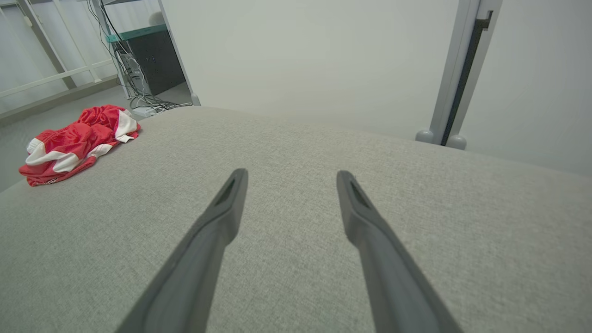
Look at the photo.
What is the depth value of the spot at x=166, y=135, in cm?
Approx. 41cm
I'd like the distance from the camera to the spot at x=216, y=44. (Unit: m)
Approx. 0.81m
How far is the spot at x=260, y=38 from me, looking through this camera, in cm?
Approx. 69cm
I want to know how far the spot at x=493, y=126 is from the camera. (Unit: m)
Approx. 0.48m
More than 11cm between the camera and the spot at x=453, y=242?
Yes
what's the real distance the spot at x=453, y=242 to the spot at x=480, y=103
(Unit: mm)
Approx. 439mm
